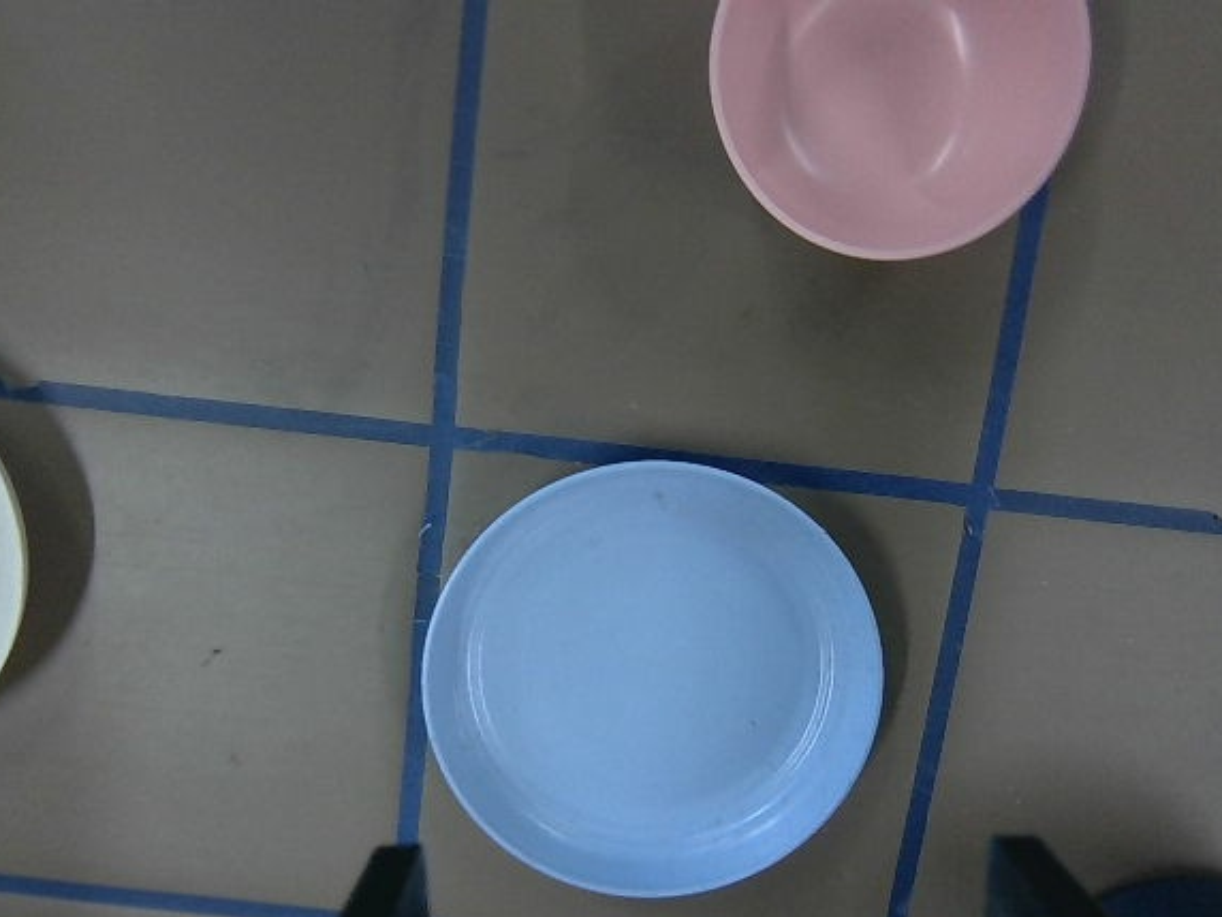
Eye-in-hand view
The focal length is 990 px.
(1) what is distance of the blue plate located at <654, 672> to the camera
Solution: 0.455 m.
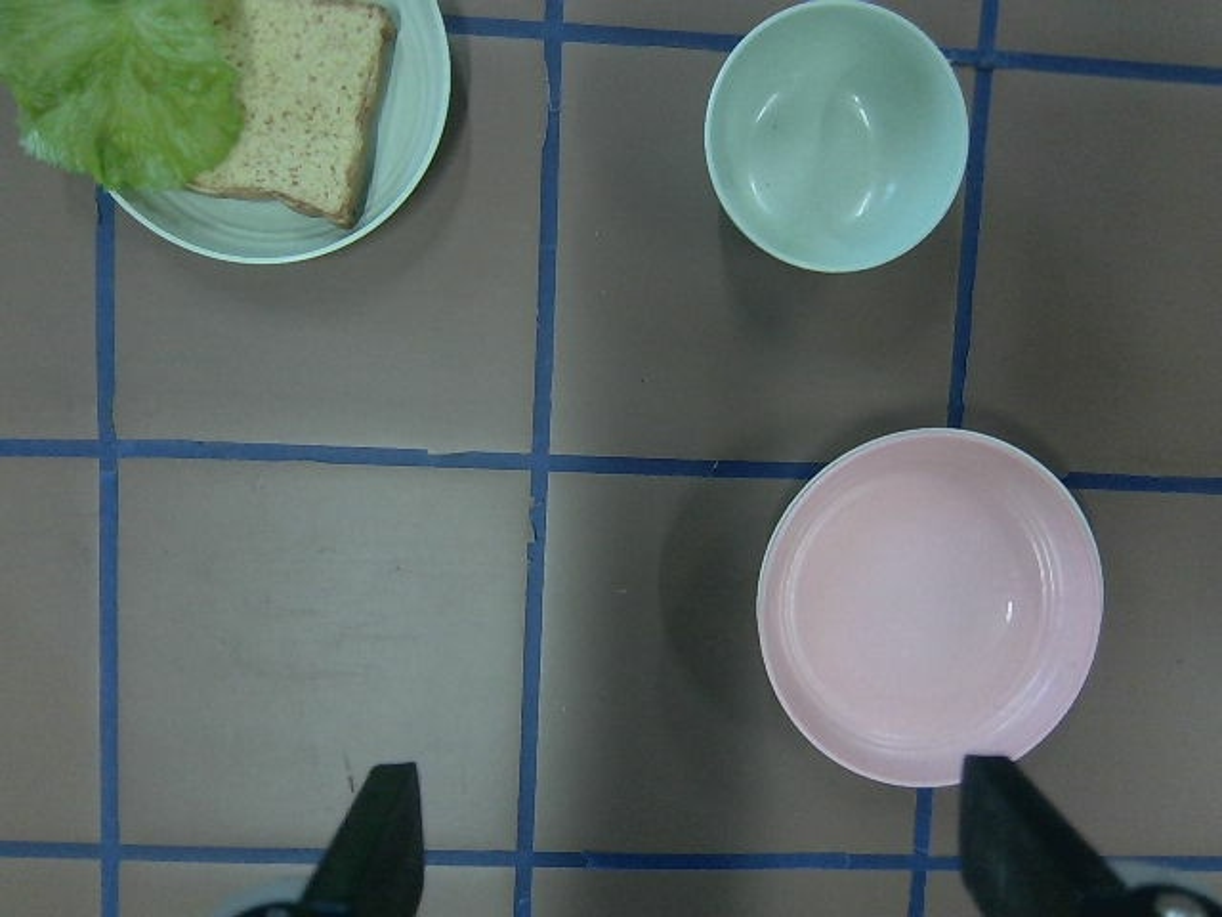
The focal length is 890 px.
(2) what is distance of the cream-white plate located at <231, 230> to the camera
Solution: 0.483 m.
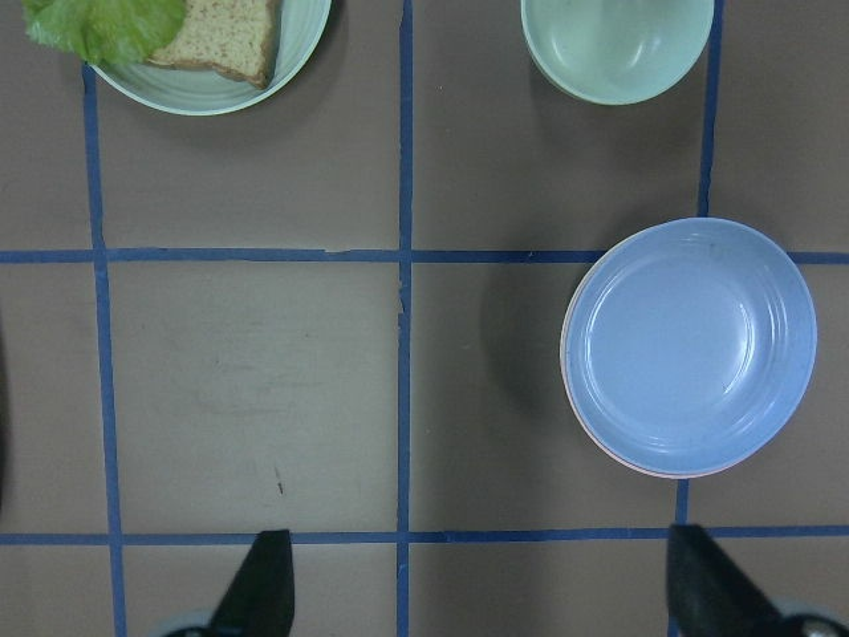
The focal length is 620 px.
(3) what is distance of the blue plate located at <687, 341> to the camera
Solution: 0.508 m.
